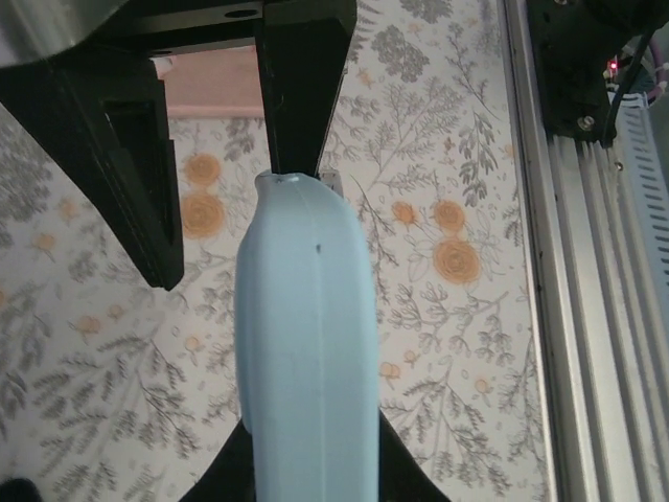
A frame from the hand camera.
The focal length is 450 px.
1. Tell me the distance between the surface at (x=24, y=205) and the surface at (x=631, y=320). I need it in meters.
0.470m.
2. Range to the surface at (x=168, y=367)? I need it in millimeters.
283mm.
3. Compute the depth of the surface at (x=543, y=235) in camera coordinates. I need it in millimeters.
400mm.
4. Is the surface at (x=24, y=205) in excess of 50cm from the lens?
No.
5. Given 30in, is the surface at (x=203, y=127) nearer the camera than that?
Yes.
